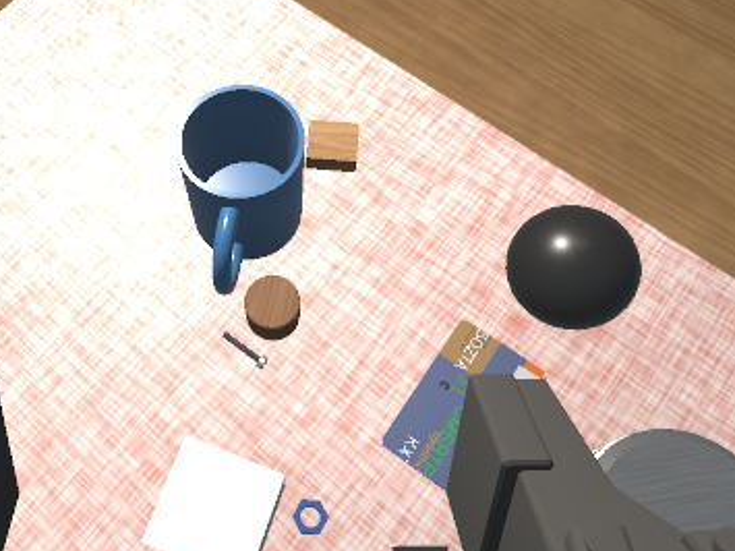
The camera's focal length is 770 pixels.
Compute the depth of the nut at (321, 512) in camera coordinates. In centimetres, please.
40.8 centimetres
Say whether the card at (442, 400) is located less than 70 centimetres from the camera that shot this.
Yes
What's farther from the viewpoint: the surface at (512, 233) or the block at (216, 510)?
The surface at (512, 233)
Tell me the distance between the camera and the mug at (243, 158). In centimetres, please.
47.1 centimetres
